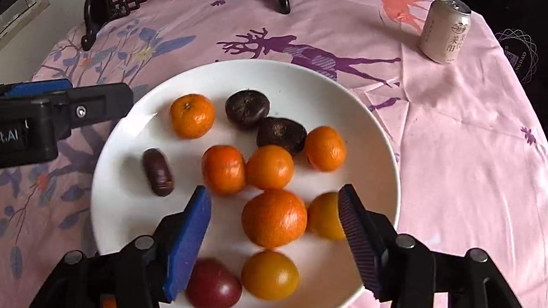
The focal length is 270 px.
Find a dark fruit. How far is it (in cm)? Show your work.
Position in the image: (247, 107)
Edge pixels: (231, 123), (261, 93)
Apparent span = √((261 - 231)² + (123 - 93)²) = 42 px
Actual span ≈ 4.0 cm
Depth = focal length · actual span / apparent span = 270 · 4.0 / 42 = 25.7 cm
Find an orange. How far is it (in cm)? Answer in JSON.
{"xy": [274, 218], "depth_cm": 15.9}
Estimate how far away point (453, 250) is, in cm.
17.1
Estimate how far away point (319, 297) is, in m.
0.148
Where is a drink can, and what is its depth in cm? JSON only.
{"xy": [446, 27], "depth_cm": 28.3}
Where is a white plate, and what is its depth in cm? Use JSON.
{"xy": [125, 210], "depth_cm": 19.3}
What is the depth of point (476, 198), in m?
0.196
